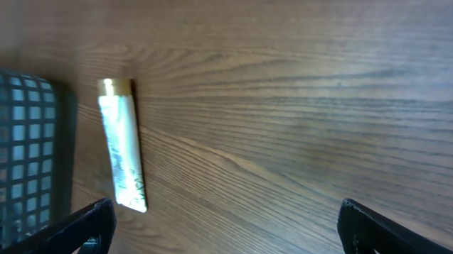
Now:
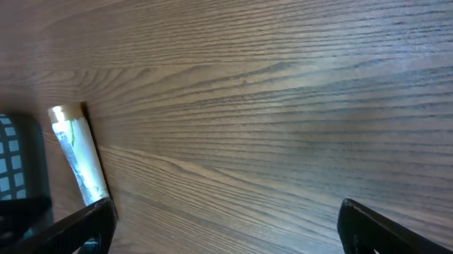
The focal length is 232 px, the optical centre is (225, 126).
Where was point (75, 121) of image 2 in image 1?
[122, 98]
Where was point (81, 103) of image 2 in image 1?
[130, 80]
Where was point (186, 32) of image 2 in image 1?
[275, 22]
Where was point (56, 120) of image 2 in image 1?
[104, 93]
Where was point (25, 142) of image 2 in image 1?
[61, 111]
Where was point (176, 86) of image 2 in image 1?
[251, 77]
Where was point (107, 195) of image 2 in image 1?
[140, 181]
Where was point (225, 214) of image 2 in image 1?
[282, 223]
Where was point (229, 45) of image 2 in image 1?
[327, 42]
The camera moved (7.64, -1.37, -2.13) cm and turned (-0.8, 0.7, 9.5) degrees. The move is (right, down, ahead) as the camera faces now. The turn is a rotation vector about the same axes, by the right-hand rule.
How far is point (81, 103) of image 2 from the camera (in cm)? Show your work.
Same point in image 1: (130, 80)
Lens distortion: small
With the camera's turn undone = (130, 80) rotated by (0.8, -0.7, -9.5) degrees = (120, 93)
Parallax in x = 120 − 81 = 39 px
Pixels from centre = 120 − 225 = -105 px
Depth = (focal length × move right − pixels from centre × move ahead) ÷ parallax = (232 × 7.64 − (-105) × (-2.13)) ÷ 39 = (1772.48 − 223.65) ÷ 39 = 1548.83 ÷ 39 = 39.7 cm
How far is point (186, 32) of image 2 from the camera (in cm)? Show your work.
Same point in image 1: (275, 22)
Lens distortion: small
With the camera's turn undone = (275, 22) rotated by (0.8, -0.7, -9.5) degrees = (254, 12)
Parallax in x = 254 − 186 = 68 px
Pixels from centre = 254 − 225 = 29 px
Depth = (focal length × move right − pixels from centre × move ahead) ÷ parallax = (232 × 7.64 − 29 × (-2.13)) ÷ 68 = (1772.48 − (-61.77)) ÷ 68 = 1834.25 ÷ 68 = 27.0 cm
